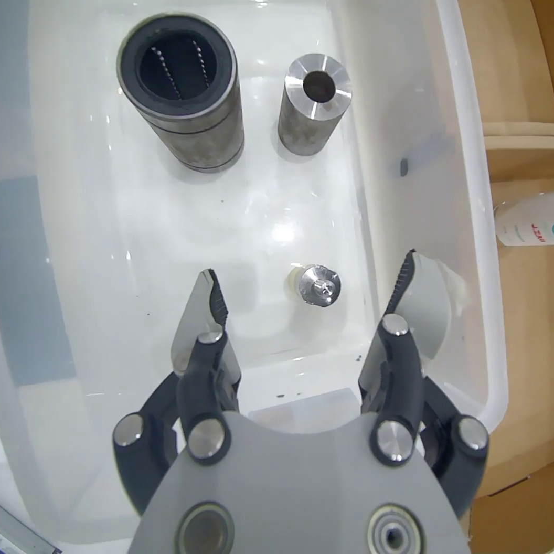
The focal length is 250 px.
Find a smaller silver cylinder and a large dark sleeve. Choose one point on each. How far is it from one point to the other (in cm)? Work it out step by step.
Smaller silver cylinder: pixel (313, 104), depth ≈ 13.4 cm
Large dark sleeve: pixel (180, 84), depth ≈ 13.4 cm
Offset in the image plane ≈ 7.5 cm
Depth offset = 13.4 - 13.4 = 0.0 cm
Distance = √(offset in the image plane² + depth offset²) = √(7.5² + 0.0²) = 7.5 cm
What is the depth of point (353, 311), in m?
0.200
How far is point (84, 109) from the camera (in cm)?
15.6
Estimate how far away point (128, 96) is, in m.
0.101
